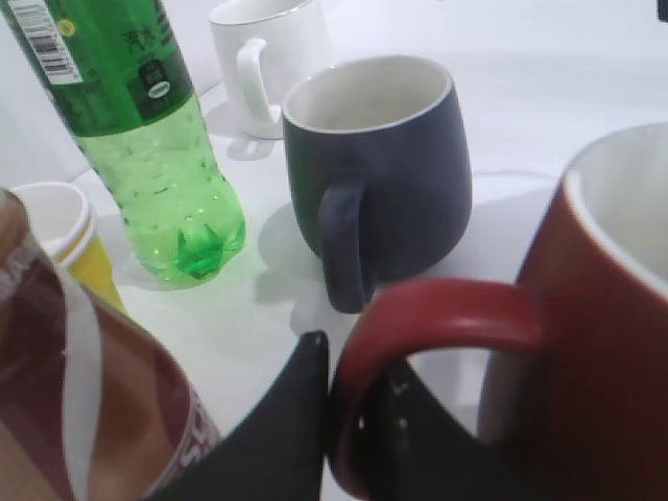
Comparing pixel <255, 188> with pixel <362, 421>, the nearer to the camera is pixel <362, 421>.
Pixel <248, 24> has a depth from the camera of 34.7 centimetres.
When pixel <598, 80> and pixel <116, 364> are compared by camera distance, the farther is pixel <598, 80>.
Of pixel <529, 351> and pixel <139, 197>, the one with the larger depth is pixel <139, 197>.
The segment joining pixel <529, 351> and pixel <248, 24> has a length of 31.8 centimetres.
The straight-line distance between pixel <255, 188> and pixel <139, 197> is 10.9 centimetres.
